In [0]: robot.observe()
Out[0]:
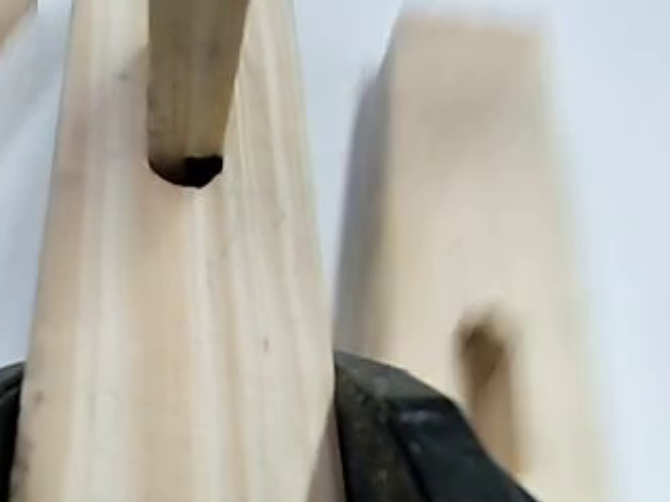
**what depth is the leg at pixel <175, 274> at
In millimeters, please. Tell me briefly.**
Depth: 86mm.

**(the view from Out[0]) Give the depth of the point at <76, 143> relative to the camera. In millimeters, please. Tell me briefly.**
Close to 94mm.

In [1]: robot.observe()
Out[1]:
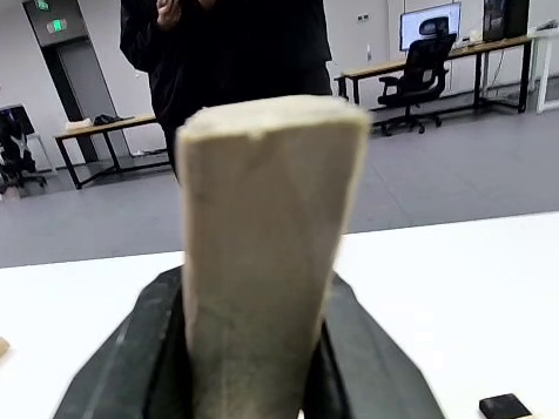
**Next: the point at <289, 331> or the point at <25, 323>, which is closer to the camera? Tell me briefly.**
The point at <289, 331>.

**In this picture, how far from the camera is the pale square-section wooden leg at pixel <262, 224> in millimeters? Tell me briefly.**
I'd say 55mm.

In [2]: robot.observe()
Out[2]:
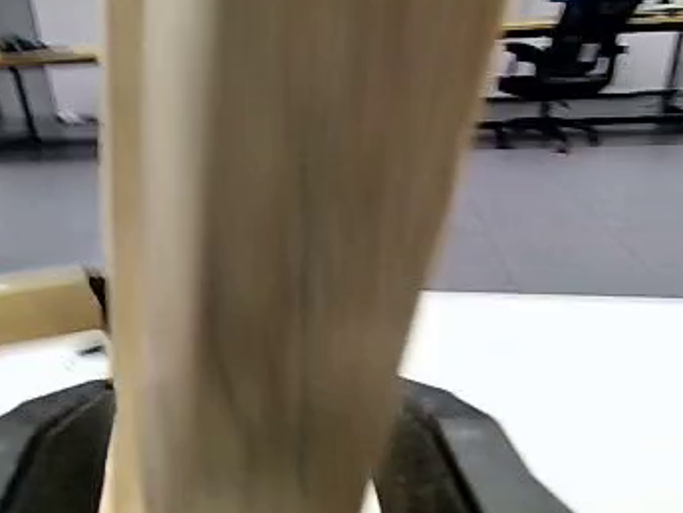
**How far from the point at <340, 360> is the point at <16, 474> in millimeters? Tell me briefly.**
I'd say 39mm.

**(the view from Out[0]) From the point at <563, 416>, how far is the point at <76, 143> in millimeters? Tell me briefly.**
Just about 94mm.

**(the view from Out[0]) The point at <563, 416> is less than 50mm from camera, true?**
no

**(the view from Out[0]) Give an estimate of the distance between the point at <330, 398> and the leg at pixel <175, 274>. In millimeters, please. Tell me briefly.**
The distance is about 27mm.

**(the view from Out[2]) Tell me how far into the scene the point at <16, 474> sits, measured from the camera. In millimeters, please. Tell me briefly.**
That's 63mm.

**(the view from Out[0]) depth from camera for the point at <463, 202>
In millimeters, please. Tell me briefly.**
It's about 144mm away.

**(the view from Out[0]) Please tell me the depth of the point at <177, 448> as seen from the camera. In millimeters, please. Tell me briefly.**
Depth: 74mm.

